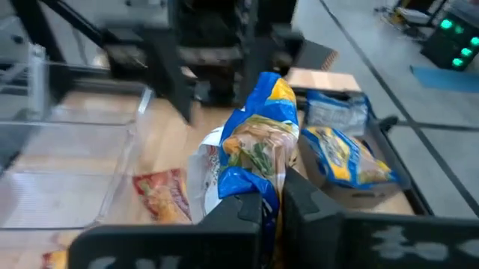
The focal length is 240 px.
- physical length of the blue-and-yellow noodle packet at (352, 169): 14 centimetres.
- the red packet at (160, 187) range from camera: 37 centimetres.
